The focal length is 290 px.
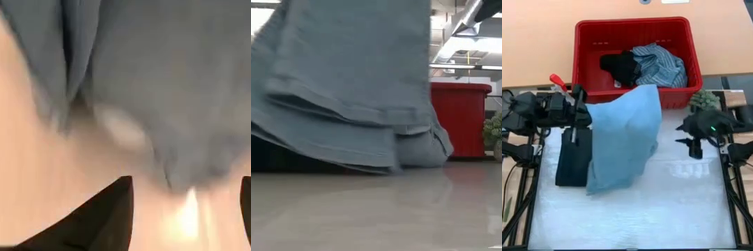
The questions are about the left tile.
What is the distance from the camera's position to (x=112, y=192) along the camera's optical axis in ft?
0.289

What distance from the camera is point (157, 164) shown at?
0.382 meters

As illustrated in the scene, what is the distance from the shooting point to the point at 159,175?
381mm

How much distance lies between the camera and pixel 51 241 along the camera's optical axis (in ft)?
0.202

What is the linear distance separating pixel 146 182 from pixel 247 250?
0.154 metres

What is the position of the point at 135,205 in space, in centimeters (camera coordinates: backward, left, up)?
(-36.7, -1.4, -10.1)

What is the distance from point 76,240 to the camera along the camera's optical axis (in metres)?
0.061

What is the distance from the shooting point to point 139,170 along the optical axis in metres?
0.382

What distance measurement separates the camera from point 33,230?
346 mm

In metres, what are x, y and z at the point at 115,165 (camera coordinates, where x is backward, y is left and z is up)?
(-0.381, 0.012, -0.052)

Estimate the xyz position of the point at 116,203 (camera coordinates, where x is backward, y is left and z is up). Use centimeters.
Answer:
(-8.0, 0.2, -2.1)

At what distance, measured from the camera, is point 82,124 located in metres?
0.399

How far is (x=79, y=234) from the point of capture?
6.4 cm
